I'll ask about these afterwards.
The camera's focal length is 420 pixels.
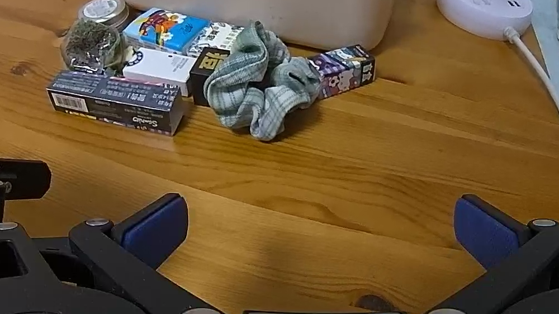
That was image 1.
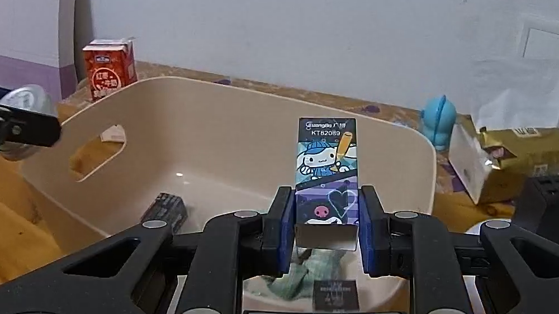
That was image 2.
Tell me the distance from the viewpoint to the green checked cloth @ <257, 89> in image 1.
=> As far as I can tell, the green checked cloth @ <257, 89> in image 1 is 27 centimetres from the camera.
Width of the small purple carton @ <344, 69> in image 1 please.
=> Width-wise, the small purple carton @ <344, 69> in image 1 comes in at 3 centimetres.
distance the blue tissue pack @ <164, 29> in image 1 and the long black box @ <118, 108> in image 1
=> In the real scene, the blue tissue pack @ <164, 29> in image 1 and the long black box @ <118, 108> in image 1 are separated by 9 centimetres, point to point.
